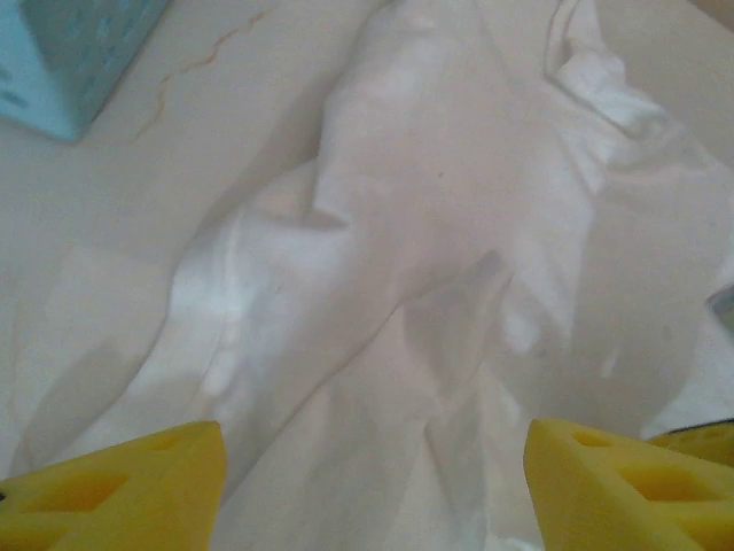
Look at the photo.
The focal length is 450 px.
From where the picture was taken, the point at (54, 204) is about 17 centimetres away.
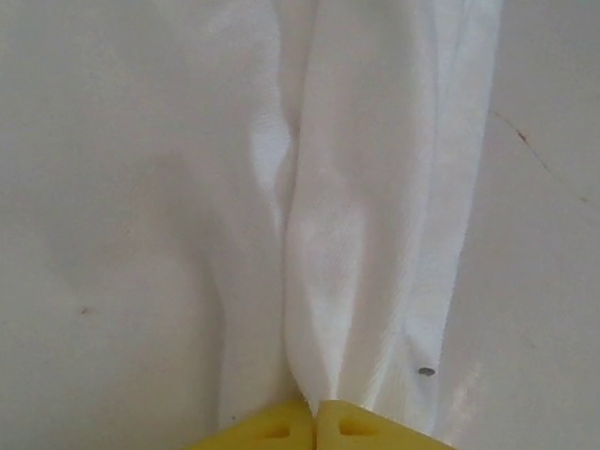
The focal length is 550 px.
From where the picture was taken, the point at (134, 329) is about 9 centimetres away.
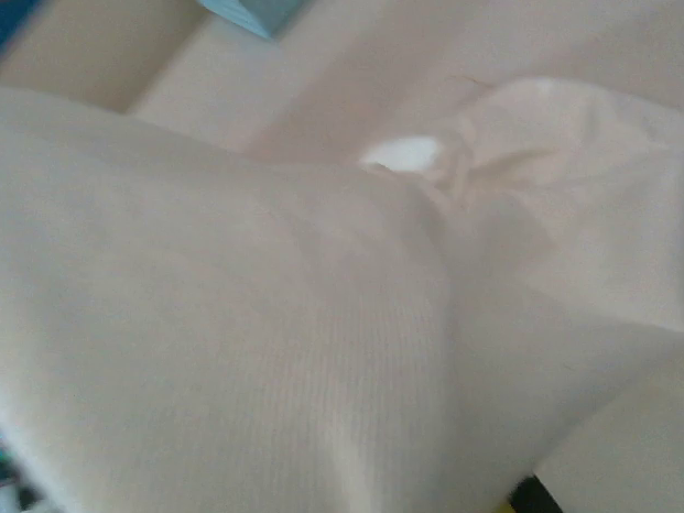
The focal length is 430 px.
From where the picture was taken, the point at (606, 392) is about 20 centimetres away.
